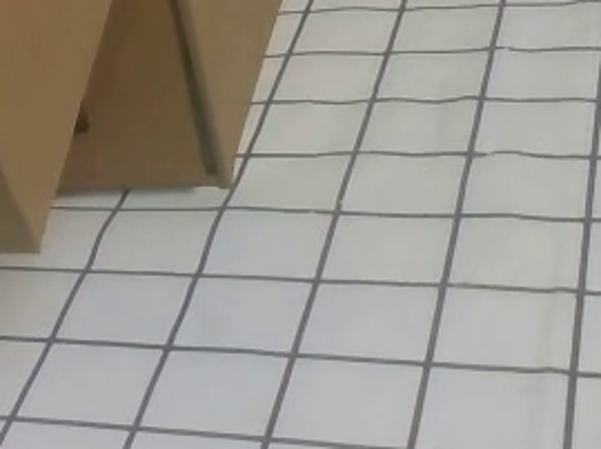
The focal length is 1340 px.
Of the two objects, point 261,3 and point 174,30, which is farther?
point 261,3

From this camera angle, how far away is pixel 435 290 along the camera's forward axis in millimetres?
499

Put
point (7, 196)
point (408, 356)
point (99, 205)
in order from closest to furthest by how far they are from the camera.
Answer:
point (7, 196) < point (408, 356) < point (99, 205)

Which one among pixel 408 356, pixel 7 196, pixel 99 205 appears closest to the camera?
pixel 7 196

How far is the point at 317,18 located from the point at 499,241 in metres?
0.199

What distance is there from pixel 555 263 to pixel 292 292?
0.316 feet

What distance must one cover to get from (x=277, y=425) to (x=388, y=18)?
0.868 ft

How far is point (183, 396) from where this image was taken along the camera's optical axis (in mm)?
476

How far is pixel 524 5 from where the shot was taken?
645mm

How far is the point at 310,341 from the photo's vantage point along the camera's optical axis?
1.601 ft

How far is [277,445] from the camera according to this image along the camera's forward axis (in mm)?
452

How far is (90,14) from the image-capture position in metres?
0.405

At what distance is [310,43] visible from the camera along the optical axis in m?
0.649

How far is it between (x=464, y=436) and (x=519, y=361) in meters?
0.038

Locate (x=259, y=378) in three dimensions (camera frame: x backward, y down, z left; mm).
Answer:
(-477, 55, 15)

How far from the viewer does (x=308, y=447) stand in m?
0.449

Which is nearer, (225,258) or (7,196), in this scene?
(7,196)

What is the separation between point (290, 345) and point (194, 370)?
0.036 metres

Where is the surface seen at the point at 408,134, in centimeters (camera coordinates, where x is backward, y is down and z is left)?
(-57.8, -3.9, -4.6)

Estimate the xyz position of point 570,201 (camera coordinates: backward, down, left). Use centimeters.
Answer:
(-52.7, -0.9, -10.3)

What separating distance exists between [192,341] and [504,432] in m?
0.120

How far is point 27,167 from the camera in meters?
0.354
